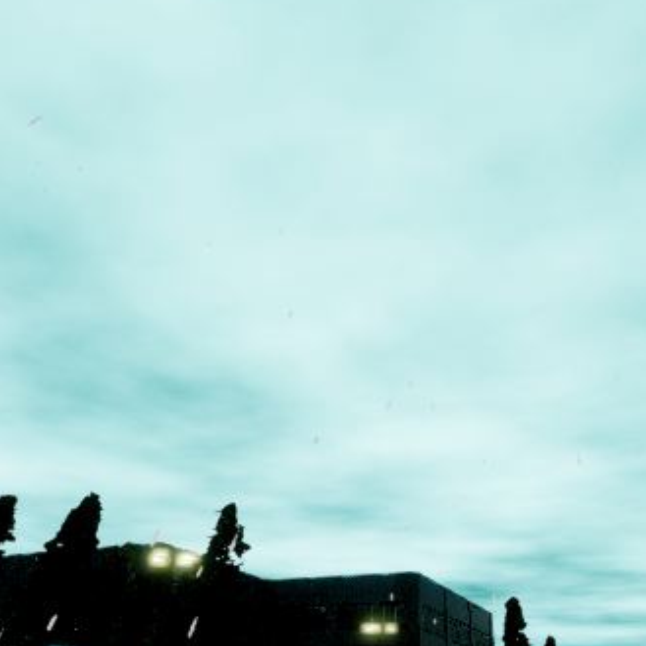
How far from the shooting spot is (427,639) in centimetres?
6065

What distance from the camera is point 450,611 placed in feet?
221

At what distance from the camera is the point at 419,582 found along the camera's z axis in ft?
199

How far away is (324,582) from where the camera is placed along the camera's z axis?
213ft

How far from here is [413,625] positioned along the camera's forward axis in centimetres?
5896

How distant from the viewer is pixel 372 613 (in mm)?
61476

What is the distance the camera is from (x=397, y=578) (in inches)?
2426
